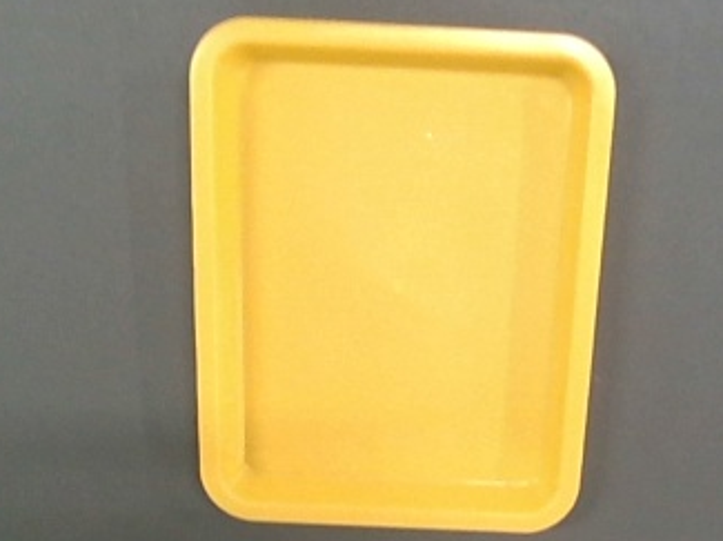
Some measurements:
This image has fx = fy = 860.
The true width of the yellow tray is 26.6 centimetres.
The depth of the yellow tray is 57.7 centimetres.
